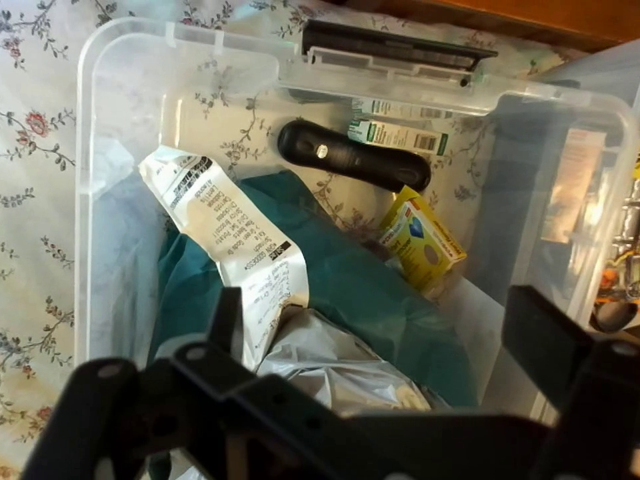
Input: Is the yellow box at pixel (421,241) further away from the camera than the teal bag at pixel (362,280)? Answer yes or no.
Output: Yes.
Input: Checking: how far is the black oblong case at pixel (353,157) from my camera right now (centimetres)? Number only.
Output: 57.6
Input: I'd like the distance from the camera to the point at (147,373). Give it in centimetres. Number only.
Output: 11.3
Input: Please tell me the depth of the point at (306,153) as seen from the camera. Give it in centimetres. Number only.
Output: 56.8
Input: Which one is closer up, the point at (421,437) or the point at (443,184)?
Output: point at (421,437)
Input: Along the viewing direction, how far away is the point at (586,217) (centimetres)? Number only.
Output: 42.4
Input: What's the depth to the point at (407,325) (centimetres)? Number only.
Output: 38.3
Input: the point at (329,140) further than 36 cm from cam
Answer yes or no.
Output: Yes.
